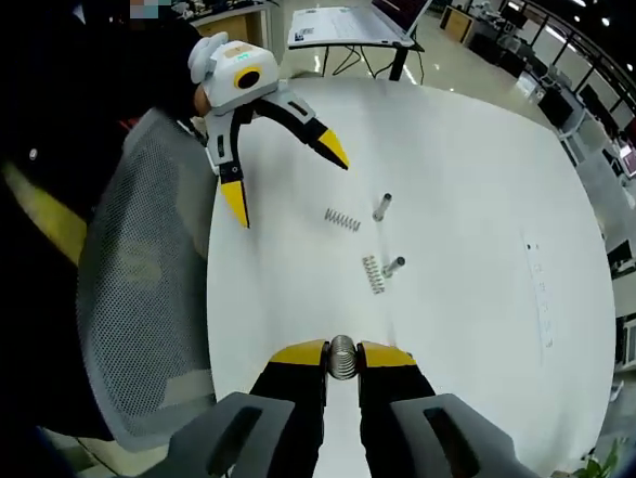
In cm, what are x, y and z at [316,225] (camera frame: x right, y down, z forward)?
(-0.2, -1.9, 33.1)

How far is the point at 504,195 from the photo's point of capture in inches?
14.14

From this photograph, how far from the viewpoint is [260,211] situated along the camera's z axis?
0.340m

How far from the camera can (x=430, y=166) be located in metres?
0.376

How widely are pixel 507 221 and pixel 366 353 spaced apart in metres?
0.432

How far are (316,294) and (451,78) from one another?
290.5 cm

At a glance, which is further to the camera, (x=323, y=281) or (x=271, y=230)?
(x=271, y=230)

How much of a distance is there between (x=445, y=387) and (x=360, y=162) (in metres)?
0.388

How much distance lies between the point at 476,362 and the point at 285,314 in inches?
11.69

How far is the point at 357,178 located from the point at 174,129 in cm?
31.0

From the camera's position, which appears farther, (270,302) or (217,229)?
(217,229)

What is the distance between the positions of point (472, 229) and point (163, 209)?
0.490 meters

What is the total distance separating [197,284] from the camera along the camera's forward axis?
1.049 feet

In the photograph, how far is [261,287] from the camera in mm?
300

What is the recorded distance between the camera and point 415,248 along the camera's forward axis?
31.8 cm

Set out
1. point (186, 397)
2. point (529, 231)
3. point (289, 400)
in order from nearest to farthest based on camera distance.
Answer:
point (289, 400) → point (186, 397) → point (529, 231)

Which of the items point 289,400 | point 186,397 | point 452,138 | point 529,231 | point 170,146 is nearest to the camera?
point 289,400

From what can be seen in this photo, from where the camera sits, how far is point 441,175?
369mm

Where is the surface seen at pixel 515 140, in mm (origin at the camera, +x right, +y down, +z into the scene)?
(562, -296, 435)

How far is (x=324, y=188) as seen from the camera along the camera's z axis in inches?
13.95

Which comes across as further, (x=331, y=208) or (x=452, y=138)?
(x=452, y=138)

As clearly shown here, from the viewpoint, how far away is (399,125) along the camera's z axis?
41.5cm

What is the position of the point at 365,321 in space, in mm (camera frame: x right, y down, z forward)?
(61, 108, 282)
